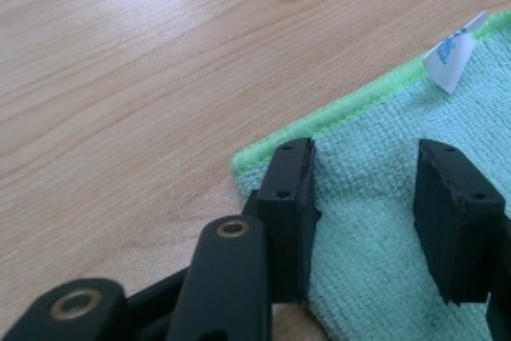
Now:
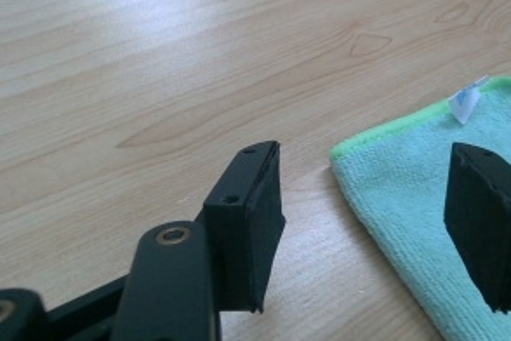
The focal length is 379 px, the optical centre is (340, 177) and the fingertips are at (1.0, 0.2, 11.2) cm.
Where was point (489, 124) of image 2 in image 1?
[491, 88]
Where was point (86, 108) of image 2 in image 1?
out of view
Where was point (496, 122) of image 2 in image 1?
[502, 83]
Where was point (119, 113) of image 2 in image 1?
out of view
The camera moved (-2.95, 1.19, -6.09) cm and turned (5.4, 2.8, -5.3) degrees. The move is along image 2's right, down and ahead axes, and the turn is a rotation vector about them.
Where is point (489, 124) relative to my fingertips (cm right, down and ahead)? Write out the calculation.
In image 1: (491, 88)
Lens distortion: small
Without the rotation = (491, 88) rotated by (-5.4, -2.8, 5.3) degrees = (473, 139)
Parallax in x = 473 - 489 = -16 px
Pixels from centre = 473 - 340 = 133 px
Depth = (focal length * move right - pixels from centre * move ahead) / parallax = (379 * (-2.95) - 133 * (-6.09)) / (-16) = (-1118.05 - (-809.97)) / (-16) = -308.08 / (-16) = 19.3 cm
Right of the camera = (x - centre x) * depth / focal length = (489 - 340) * 19.3 / 379 = 7.6 cm
Down from the camera = (y - centre y) * depth / focal length = (124 - 177) * 19.3 / 379 = -2.7 cm
From the fingertips = (right, down, depth) - fingertips = (7.6, -2.7, 19.3) - (1.0, 0.2, 11.2) = (6.6, -2.9, 8.1) cm
Between the fingers? no
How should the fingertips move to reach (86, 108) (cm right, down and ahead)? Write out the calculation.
In image 1: out of view, so can't triangulate
Depth: about 16.6 cm
Right of the camera: about -11.3 cm
Down from the camera: about -3.1 cm
From the fingertips = (right, down, depth) - fingertips = (-11.3, -3.1, 16.6) - (1.0, 0.2, 11.2) = (-12.3, -3.3, 5.4) cm
Between the fingers? no
